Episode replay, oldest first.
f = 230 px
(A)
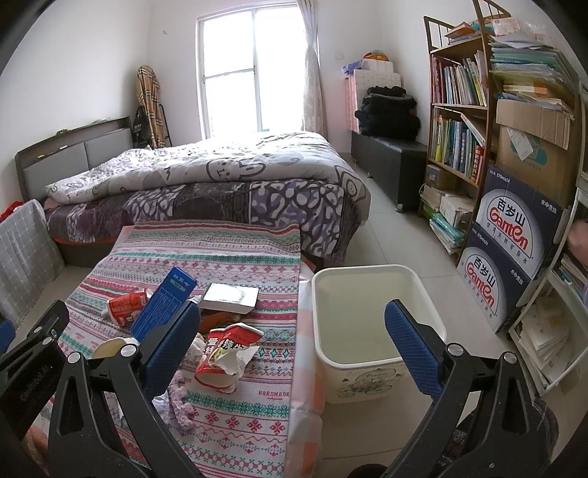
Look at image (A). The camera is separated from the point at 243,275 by 45.5 centimetres.
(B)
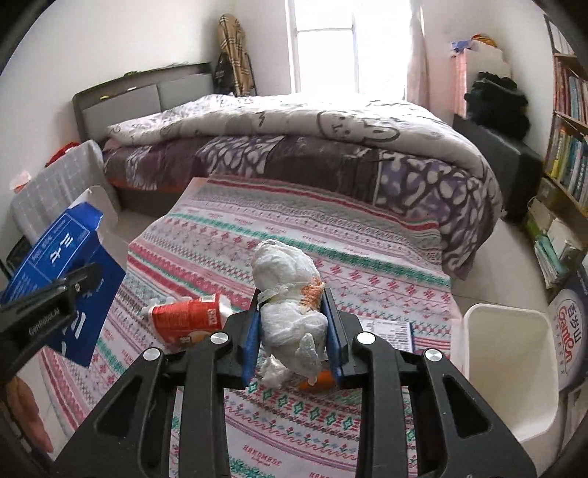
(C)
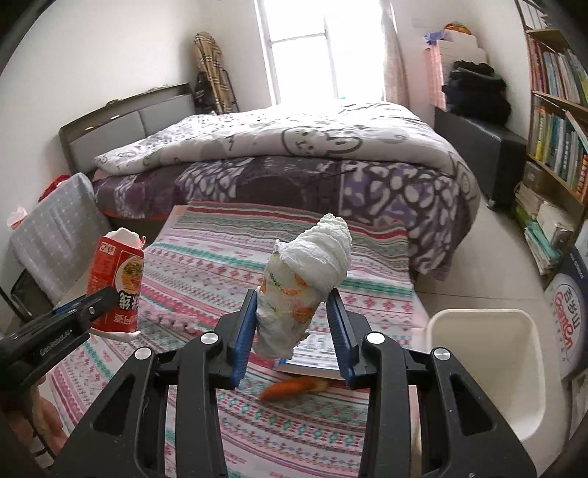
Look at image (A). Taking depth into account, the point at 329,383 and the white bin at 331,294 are 19.7 centimetres apart.
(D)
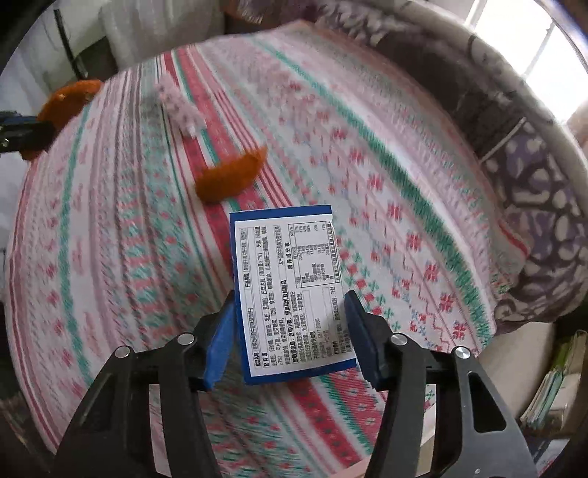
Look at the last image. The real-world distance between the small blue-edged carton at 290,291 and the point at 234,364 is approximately 6.5 centimetres.
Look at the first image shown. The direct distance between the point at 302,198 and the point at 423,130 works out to 148.3 centimetres.
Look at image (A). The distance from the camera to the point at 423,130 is 142.7 centimetres.
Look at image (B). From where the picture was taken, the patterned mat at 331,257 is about 33.6 centimetres away.
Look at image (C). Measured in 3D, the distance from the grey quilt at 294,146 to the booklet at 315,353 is 48.9 centimetres.
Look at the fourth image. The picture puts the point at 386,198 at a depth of 17.3 centimetres.
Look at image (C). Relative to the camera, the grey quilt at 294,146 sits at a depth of 55.3 centimetres.
